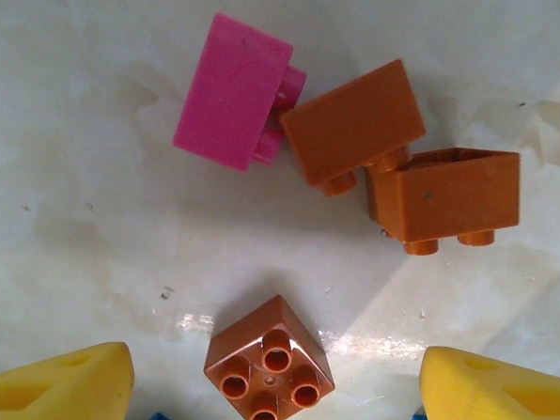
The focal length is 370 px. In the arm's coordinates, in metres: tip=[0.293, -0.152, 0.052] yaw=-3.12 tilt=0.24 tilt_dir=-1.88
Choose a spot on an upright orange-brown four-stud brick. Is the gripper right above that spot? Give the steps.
Upright orange-brown four-stud brick: at (270, 371)
Spot straight below the gripper: (270, 322)
Offset right in the picture ≈ 0.000 m
Offset up in the picture ≈ -0.013 m
Picture right, in the arm's axes = (cos(yaw), sin(yaw)) = (cos(-3.12), sin(-3.12)) = (-1.000, -0.022)
Picture up, in the arm's axes = (-sin(yaw), cos(yaw)) = (0.022, -1.000)
Move = offset right * picture right + offset up * picture up = 0.000 * (-1.000, -0.022) + (-0.013) * (0.022, -1.000) = (0.000, 0.013) m
Goal = tip + move = (0.293, -0.152) + (0.000, 0.013) = (0.293, -0.139) m
Distance to move = sqrt(0.000^2 + 0.013^2) = 0.013 m
Lined up (within 0.02 m)? 0.013 < 0.02, so yes
